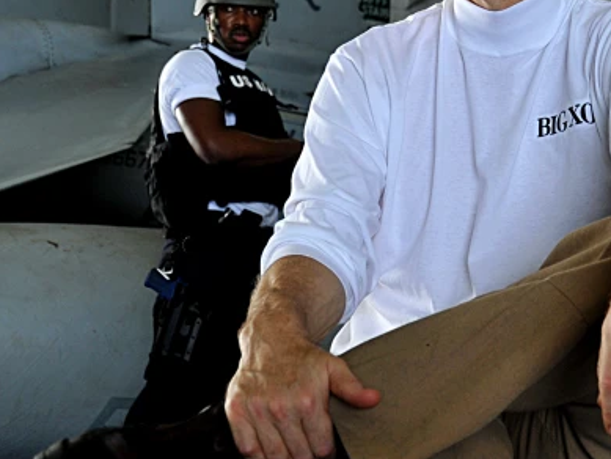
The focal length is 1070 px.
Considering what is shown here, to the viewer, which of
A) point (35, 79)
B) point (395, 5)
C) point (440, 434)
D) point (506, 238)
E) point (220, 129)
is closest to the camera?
point (440, 434)

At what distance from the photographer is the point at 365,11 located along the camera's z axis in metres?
11.1

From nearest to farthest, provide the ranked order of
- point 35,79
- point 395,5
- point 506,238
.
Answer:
point 506,238 → point 35,79 → point 395,5

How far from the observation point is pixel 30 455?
329cm

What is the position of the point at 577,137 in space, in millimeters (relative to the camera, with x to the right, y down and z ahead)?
(333, -113, 1313)

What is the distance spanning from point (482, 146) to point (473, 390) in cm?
46

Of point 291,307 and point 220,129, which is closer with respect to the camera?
point 291,307

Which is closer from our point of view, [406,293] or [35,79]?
[406,293]

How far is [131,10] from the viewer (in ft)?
16.8

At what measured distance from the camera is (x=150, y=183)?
2770 millimetres

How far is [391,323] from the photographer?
53.2 inches

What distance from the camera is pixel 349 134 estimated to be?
136cm

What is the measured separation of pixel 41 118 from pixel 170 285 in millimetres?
1848

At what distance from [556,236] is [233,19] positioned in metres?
1.79

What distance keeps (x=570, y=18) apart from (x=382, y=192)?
0.34 metres

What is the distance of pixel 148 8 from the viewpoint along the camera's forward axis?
503 cm

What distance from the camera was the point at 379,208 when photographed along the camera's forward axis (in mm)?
1367

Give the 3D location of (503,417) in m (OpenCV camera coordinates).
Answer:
(0.21, 0.19, 1.12)

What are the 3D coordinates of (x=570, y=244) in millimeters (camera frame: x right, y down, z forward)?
(273, 15, 1103)

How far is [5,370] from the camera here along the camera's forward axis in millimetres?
3182

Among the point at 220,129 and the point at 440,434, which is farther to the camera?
the point at 220,129

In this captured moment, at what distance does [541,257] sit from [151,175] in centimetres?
161

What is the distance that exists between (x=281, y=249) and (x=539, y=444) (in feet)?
1.17
